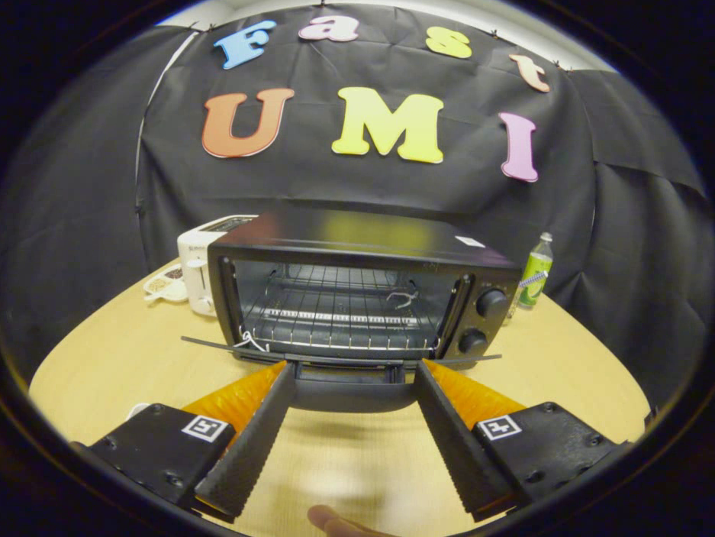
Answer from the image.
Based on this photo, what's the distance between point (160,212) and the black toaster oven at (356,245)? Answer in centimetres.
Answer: 79 centimetres.
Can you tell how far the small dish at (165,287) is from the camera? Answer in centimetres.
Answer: 39 centimetres.
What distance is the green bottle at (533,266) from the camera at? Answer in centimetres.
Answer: 45 centimetres.
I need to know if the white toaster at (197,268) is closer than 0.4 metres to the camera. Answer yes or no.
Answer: Yes.
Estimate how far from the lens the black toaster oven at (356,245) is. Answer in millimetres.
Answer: 235 millimetres.
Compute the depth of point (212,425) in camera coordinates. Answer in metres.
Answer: 0.06 metres.
